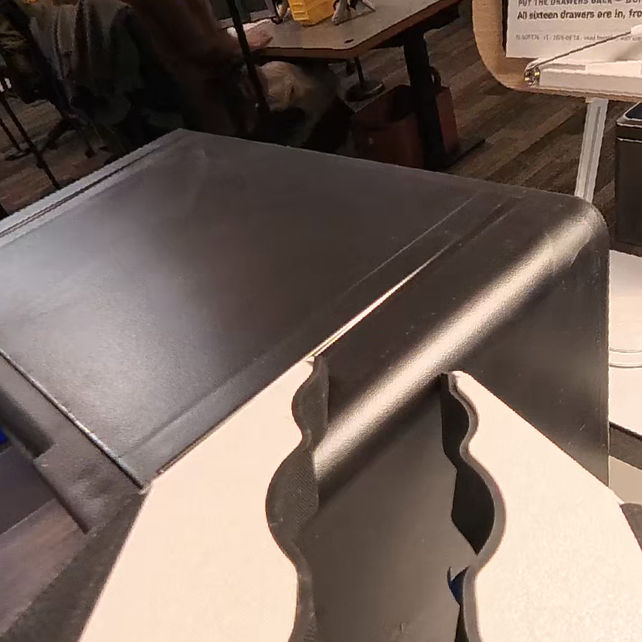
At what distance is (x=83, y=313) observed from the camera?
0.732 ft

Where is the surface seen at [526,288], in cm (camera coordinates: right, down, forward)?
(5.7, -0.7, 16.9)

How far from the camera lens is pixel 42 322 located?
0.225m

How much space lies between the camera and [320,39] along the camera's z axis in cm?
256.0

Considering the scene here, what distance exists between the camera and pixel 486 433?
0.352 ft

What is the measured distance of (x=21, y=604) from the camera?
25.8cm

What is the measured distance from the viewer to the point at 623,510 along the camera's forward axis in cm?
8.6

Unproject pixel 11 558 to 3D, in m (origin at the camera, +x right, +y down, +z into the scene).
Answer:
(-0.127, 0.103, 0.262)

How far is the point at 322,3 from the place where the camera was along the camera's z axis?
9.151ft

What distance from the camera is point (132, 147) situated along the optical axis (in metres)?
2.648

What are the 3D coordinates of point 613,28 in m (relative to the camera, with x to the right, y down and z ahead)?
(0.180, -0.169, 0.396)

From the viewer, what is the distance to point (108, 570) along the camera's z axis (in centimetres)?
8.1
